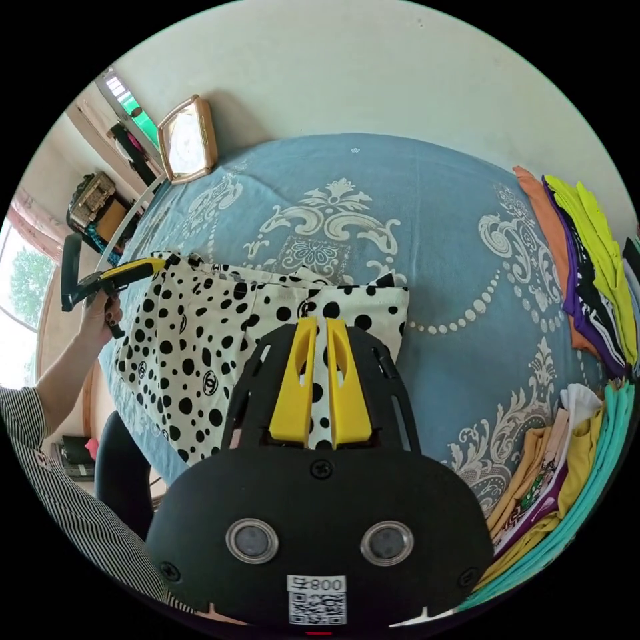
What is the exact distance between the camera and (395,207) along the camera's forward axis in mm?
293

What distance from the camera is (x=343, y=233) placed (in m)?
0.302

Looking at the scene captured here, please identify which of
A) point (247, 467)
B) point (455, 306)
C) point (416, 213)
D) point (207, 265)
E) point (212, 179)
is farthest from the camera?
point (212, 179)

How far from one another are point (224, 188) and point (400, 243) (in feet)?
1.873

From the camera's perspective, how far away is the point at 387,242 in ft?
0.915

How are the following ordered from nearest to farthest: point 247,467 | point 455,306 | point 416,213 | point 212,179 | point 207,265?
point 247,467 < point 455,306 < point 416,213 < point 207,265 < point 212,179

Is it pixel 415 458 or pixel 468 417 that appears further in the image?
pixel 468 417

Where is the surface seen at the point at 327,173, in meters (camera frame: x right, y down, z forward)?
(0.010, -0.359, 0.358)

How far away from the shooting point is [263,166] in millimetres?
436

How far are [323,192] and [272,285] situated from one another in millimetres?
247

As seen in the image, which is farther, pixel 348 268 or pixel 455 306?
pixel 348 268

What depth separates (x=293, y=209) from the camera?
342 millimetres

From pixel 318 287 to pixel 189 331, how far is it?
25.4 cm

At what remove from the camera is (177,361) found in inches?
11.09

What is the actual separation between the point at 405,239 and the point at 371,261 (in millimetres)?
75

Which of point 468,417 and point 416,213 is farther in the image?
point 416,213

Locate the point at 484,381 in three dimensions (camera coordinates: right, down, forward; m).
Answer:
(0.216, 0.074, 0.188)

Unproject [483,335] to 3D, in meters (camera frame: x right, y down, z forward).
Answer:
(0.224, 0.013, 0.206)

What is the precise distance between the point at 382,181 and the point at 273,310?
13.75 inches

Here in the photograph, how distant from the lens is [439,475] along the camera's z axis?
4.0 centimetres

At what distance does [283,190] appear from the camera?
1.221ft

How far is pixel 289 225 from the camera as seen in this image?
1.094 feet

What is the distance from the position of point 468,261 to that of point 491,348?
143mm
